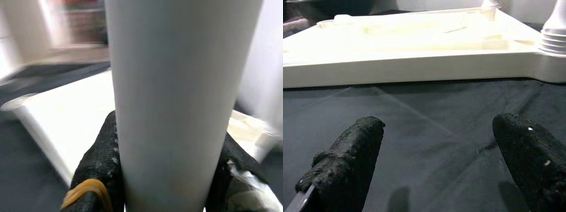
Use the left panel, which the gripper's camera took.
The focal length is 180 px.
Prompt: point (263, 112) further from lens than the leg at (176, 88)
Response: yep

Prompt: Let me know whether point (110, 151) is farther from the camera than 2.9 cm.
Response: yep

